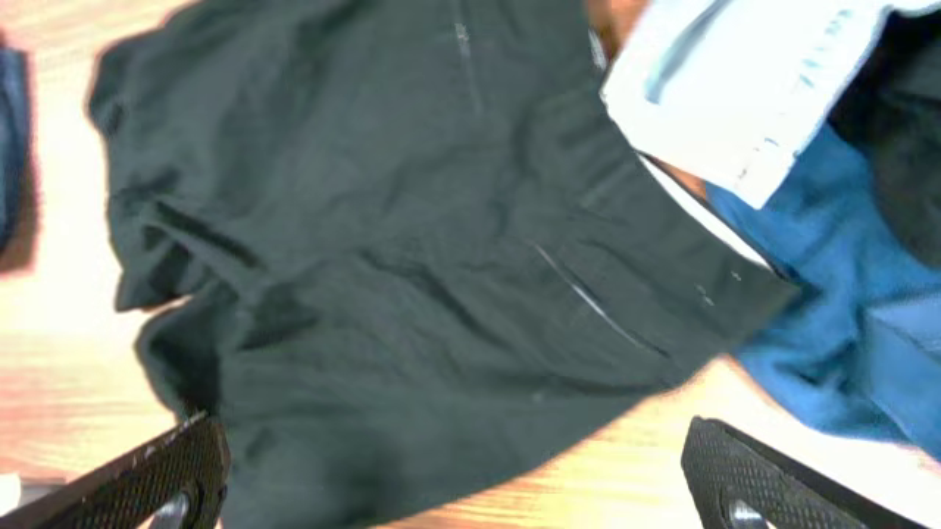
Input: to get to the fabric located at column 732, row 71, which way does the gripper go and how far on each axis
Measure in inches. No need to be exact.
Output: About 7 in right, 2 in up and 10 in forward.
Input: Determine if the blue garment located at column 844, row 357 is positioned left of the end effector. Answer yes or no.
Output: no
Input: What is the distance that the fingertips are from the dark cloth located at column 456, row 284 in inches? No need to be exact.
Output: The dark cloth located at column 456, row 284 is 11 in away.
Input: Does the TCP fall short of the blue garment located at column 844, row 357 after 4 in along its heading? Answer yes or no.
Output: yes
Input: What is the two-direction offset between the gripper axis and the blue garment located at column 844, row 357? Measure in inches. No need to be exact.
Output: The in-plane displacement from the gripper axis to the blue garment located at column 844, row 357 amounts to 10 in right and 4 in down.
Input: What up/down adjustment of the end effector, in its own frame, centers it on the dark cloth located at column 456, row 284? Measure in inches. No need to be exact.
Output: The gripper's vertical error to the dark cloth located at column 456, row 284, expressed in its own frame, is 4 in down.
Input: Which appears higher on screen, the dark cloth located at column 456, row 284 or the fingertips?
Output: The dark cloth located at column 456, row 284 is higher in the picture.
